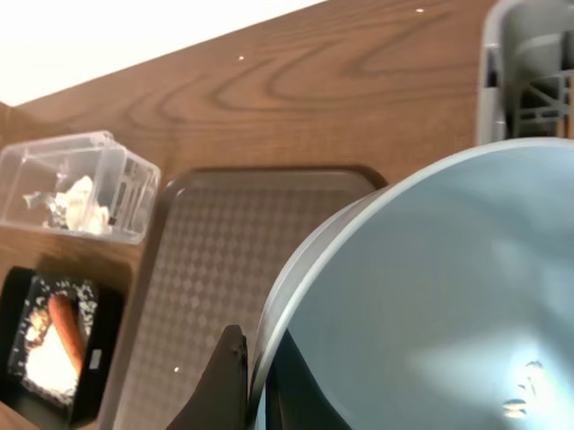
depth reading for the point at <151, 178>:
509 millimeters.
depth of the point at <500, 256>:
136 millimeters.
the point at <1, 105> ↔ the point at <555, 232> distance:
1143 millimeters.
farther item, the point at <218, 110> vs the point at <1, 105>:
The point at <1, 105>.
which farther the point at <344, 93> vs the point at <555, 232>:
The point at <344, 93>.
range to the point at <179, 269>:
462 millimeters.
